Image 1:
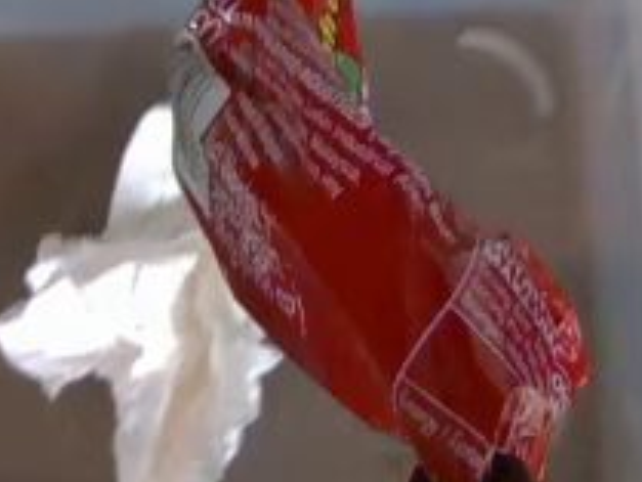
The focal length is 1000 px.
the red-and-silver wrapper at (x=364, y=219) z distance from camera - 95 millimeters
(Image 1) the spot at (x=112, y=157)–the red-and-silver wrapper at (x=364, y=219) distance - 260 millimeters
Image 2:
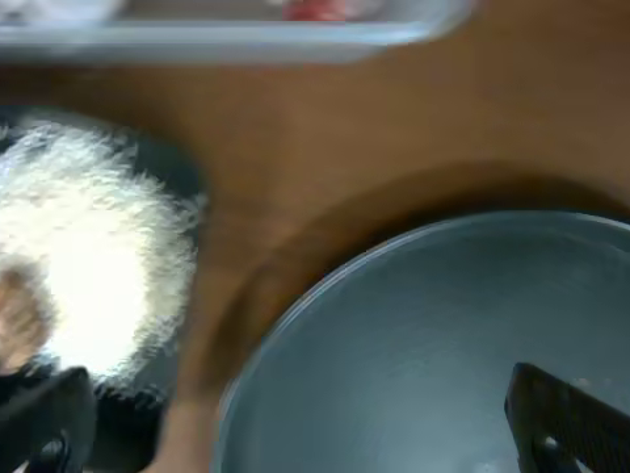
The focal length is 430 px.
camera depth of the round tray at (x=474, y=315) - 255 millimeters
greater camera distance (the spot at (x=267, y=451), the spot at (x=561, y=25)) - The spot at (x=267, y=451)
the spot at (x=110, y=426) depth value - 253 millimeters
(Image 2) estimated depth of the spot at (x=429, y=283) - 248 millimeters
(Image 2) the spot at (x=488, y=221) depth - 233 millimeters
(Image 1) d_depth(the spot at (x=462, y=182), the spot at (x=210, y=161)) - 220 millimeters
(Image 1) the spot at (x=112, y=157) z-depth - 344 millimeters
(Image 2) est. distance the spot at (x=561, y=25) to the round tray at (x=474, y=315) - 165 millimeters
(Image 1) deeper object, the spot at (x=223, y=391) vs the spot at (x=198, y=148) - The spot at (x=223, y=391)
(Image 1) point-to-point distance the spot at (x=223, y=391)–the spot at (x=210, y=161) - 202 millimeters
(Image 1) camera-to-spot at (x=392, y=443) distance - 321 millimeters
